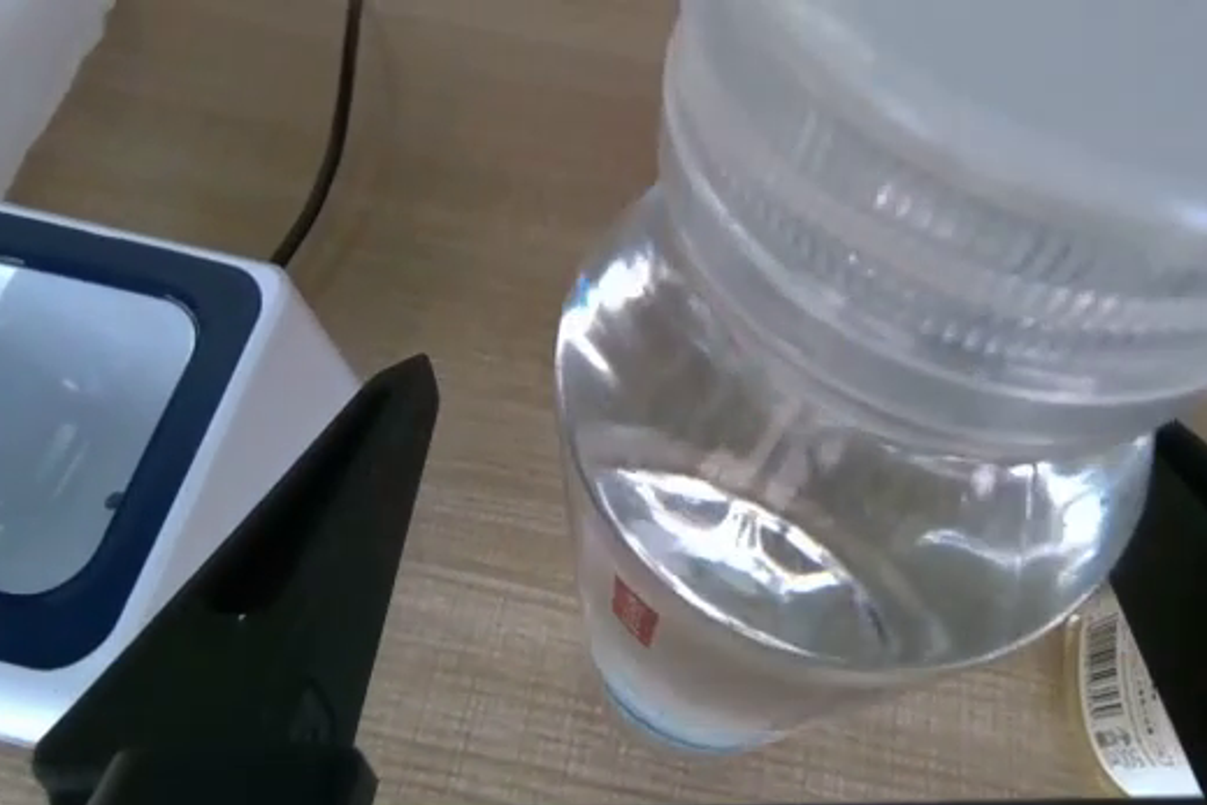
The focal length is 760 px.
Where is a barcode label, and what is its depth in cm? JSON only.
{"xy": [1103, 676], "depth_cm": 19.8}
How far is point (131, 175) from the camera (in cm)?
27.3
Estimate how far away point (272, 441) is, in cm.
17.3
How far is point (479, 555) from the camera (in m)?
0.22
